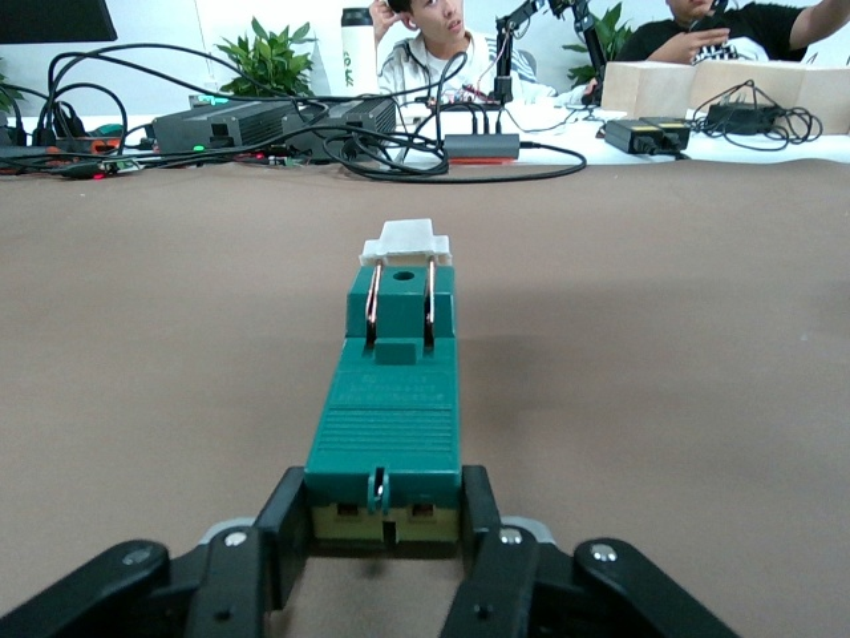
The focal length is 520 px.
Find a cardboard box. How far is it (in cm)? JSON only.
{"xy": [644, 89], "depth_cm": 89.0}
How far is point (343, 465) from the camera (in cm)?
14.1
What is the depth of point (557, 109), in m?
1.019
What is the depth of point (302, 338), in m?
0.263
